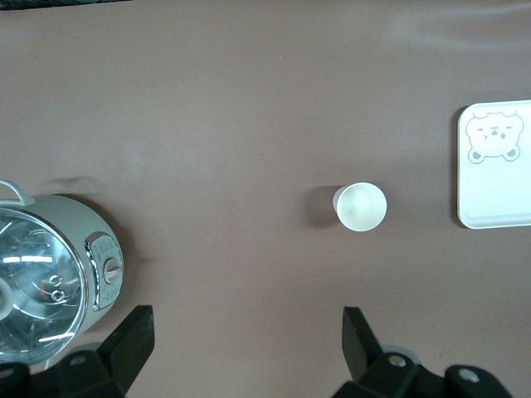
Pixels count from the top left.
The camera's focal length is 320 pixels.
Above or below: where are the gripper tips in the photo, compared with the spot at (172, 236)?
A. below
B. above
A.
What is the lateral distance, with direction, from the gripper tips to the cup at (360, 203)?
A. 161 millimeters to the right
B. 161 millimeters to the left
A.
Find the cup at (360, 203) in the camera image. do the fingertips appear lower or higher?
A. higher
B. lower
B.
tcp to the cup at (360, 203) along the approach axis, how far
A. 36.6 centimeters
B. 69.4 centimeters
A.
